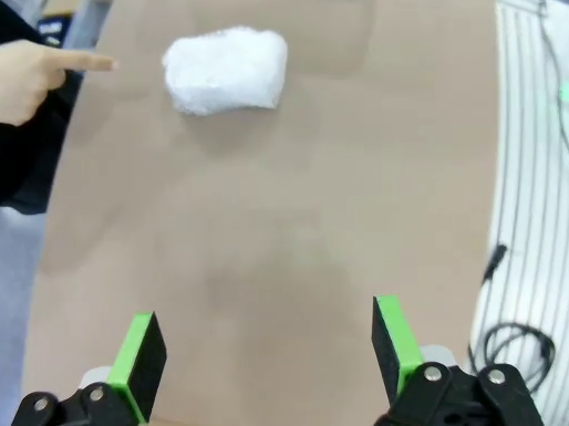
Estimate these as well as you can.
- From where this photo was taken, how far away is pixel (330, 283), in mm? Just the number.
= 478
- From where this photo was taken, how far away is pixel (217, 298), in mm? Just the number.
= 483
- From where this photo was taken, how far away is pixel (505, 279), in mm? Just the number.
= 592
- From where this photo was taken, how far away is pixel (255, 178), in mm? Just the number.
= 497
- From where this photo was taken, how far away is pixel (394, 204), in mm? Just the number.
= 485
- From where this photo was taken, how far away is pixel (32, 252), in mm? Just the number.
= 1460
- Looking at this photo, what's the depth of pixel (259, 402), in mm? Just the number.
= 466
